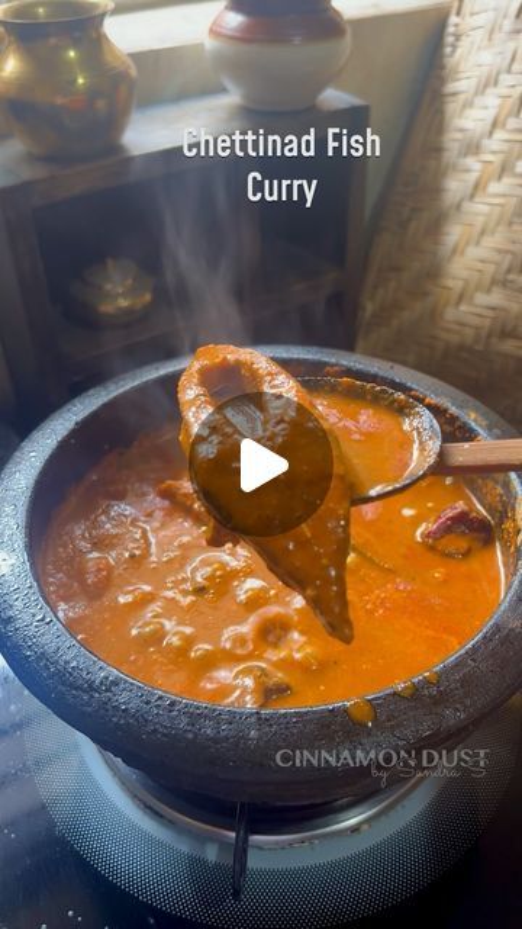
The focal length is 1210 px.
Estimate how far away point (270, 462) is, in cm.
84.6
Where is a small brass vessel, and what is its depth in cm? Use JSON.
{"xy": [112, 293], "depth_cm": 122.0}
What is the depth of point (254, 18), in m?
1.151
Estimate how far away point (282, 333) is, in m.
1.357
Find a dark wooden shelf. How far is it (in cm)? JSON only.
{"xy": [168, 314], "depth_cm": 125.3}
